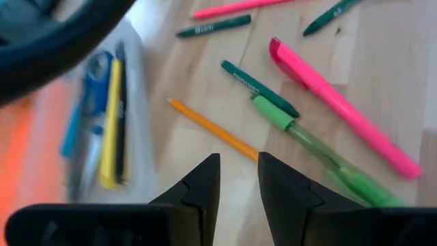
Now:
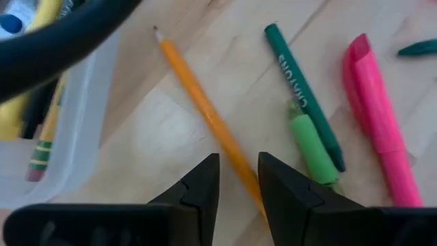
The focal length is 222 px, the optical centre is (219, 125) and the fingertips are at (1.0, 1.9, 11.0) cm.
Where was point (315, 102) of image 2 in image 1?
[264, 87]
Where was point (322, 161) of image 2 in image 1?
[280, 116]
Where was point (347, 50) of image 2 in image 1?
[269, 50]
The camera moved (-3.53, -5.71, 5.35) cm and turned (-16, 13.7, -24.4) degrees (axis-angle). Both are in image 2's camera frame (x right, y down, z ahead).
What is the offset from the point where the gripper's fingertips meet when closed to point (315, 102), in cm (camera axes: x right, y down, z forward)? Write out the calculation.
Same point in image 1: (264, 87)
Lens distortion: small
With the camera's turn undone = (264, 87) rotated by (16, -13.7, 24.4) degrees = (239, 35)
Parallax in x = 239 - 315 = -76 px
Pixels from centre = 239 - 219 = 20 px
Depth = (focal length × move right - pixels from centre × move ahead) / parallax = (222 × (-3.53) - 20 × 5.35) / (-76) = (-783.66 - 107) / (-76) = -890.66 / (-76) = 11.7 cm
Right of the camera = (x - centre x) × depth / focal length = (315 - 219) × 11.7 / 222 = 5.1 cm
Down from the camera = (y - centre y) × depth / focal length = (102 - 125) × 11.7 / 222 = -1.2 cm
Offset = (right, down, depth) - fingertips = (5.1, -1.2, 11.7) - (1.0, 1.9, 11.0) = (4.1, -3.1, 0.7) cm
Between the fingers? no
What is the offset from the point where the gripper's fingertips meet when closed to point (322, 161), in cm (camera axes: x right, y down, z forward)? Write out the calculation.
Same point in image 1: (280, 116)
Lens distortion: small
With the camera's turn undone = (280, 116) rotated by (16, -13.7, 24.4) degrees = (239, 70)
Parallax in y = 70 - 161 = -91 px
Pixels from centre = 70 - 125 = -55 px
Depth = (focal length × move down - pixels from centre × move ahead) / parallax = (222 × (-5.71) - (-55) × 5.35) / (-91) = (-1267.62 - (-294.25)) / (-91) = -973.37 / (-91) = 10.7 cm
Right of the camera = (x - centre x) × depth / focal length = (322 - 219) × 10.7 / 222 = 5.0 cm
Down from the camera = (y - centre y) × depth / focal length = (161 - 125) × 10.7 / 222 = 1.7 cm
Offset = (right, down, depth) - fingertips = (5.0, 1.7, 10.7) - (1.0, 1.9, 11.0) = (4.0, -0.2, -0.3) cm
Between the fingers? maybe
